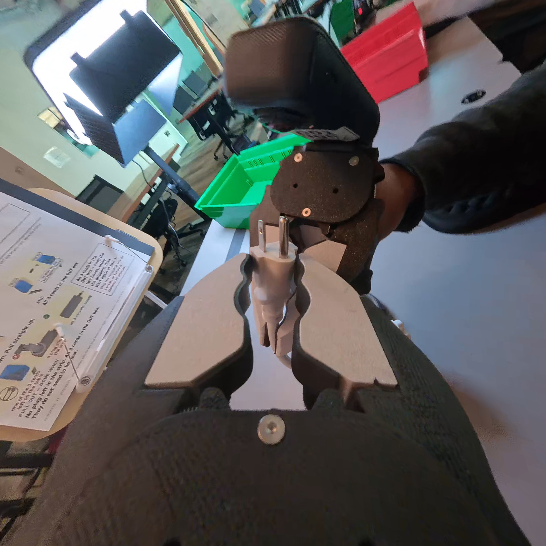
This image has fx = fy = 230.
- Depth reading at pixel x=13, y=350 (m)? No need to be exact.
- Measured from the camera, pixel x=13, y=350 is 0.30 meters away.
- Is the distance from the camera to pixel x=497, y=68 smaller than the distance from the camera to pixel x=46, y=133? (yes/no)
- Yes.
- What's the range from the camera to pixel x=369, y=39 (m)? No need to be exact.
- The depth of pixel x=369, y=39 is 0.63 meters.
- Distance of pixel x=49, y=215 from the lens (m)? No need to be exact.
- The distance between the lens and pixel x=49, y=215 is 0.38 meters.
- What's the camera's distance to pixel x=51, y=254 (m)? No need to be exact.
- The camera sees pixel x=51, y=254 at a depth of 0.36 meters.
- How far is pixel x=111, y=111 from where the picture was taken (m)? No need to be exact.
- Pixel x=111, y=111 has a depth from the camera of 0.35 meters.
